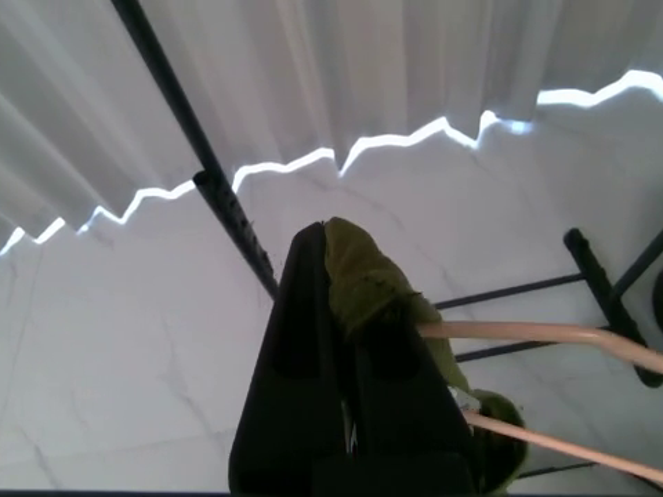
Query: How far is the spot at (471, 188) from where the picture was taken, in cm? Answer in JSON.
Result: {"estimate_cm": 136.2}
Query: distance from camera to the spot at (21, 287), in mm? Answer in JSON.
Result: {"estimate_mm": 1429}
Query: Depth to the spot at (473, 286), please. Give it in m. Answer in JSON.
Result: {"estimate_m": 1.208}
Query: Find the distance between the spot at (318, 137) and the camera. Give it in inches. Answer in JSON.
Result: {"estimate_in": 55.9}
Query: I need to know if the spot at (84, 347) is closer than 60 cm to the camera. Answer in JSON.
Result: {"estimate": false}
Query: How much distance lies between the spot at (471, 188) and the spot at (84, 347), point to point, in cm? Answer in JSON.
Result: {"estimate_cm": 125.8}
